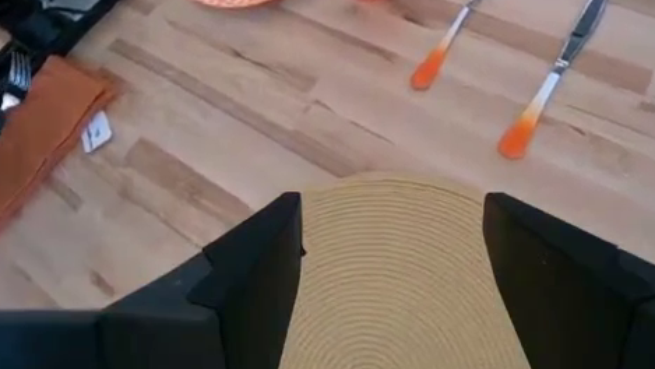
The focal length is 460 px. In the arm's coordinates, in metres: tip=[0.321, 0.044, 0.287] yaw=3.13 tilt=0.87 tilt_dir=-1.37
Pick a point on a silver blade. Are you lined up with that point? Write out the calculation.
Silver blade: pixel (587, 23)
Going straight down, the gripper lands at: (456, 328)
Gap right in the image: about 0.159 m
Gap up in the image: about 0.288 m
Image right, in the arm's axes = (cos(yaw), sin(yaw)) = (cos(3.13), sin(3.13)) = (-1.000, 0.012)
Image up, in the arm's axes = (-sin(yaw), cos(yaw)) = (-0.012, -1.000)
Move = gap right * image right + gap up * image up = 0.159 * (-1.000, 0.012) + 0.288 * (-0.012, -1.000) = (-0.162, -0.286) m
Target = tip + move = (0.321, 0.044) + (-0.162, -0.286) = (0.159, -0.242) m
Length of the move = sqrt((-0.162)^2 + (-0.286)^2) = 0.329 m
Lined up (within 0.02 m)? 0.329 >= 0.02, so no
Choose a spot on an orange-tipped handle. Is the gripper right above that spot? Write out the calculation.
Orange-tipped handle: pixel (516, 140)
Going straight down, the gripper lands at: (456, 328)
Gap right in the image: about 0.069 m
Gap up in the image: about 0.163 m
Image right, in the arm's axes = (cos(yaw), sin(yaw)) = (cos(3.13), sin(3.13)) = (-1.000, 0.012)
Image up, in the arm's axes = (-sin(yaw), cos(yaw)) = (-0.012, -1.000)
Move = gap right * image right + gap up * image up = 0.069 * (-1.000, 0.012) + 0.163 * (-0.012, -1.000) = (-0.071, -0.162) m
Target = tip + move = (0.321, 0.044) + (-0.071, -0.162) = (0.250, -0.118) m
Length of the move = sqrt((-0.071)^2 + (-0.162)^2) = 0.177 m
Lined up (within 0.02 m)? 0.177 >= 0.02, so no
